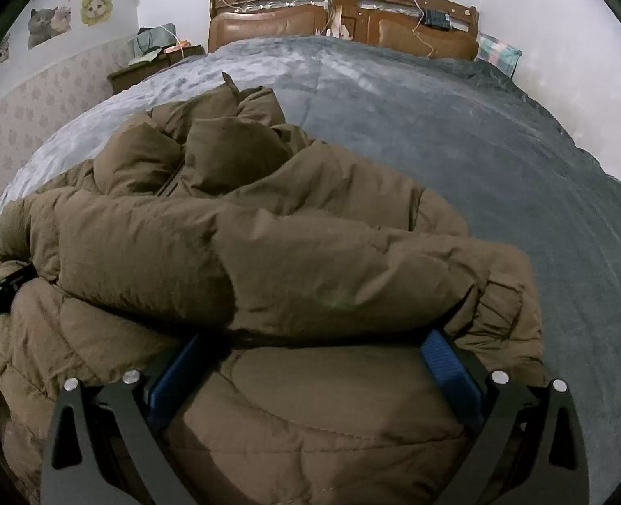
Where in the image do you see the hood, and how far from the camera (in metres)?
[216, 145], 0.134 metres

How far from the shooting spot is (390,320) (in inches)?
3.44

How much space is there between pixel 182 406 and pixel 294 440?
3.8cm

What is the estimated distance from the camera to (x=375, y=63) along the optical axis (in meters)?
0.670

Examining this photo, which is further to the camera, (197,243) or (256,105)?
(256,105)

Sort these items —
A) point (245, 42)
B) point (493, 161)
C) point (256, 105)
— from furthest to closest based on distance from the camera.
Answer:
point (245, 42) → point (493, 161) → point (256, 105)

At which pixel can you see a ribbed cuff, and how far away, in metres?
[504,305], 0.084 metres

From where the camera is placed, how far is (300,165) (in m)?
0.141

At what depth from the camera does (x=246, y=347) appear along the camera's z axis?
0.099 meters

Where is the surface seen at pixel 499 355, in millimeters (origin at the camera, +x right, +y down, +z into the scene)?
(81, 44, 81)

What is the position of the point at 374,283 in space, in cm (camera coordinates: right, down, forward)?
(2.2, 1.0, 8.4)

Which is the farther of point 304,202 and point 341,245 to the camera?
point 304,202

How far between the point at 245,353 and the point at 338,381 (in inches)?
1.55

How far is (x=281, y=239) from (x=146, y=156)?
136mm

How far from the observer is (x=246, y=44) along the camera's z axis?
3.083ft

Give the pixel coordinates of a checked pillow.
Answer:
(499, 50)

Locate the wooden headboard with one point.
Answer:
(361, 23)

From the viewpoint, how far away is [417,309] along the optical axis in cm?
8.6

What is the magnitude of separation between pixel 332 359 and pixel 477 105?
26.49 inches

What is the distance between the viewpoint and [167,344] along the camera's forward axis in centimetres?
8.9

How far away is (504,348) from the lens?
82 millimetres
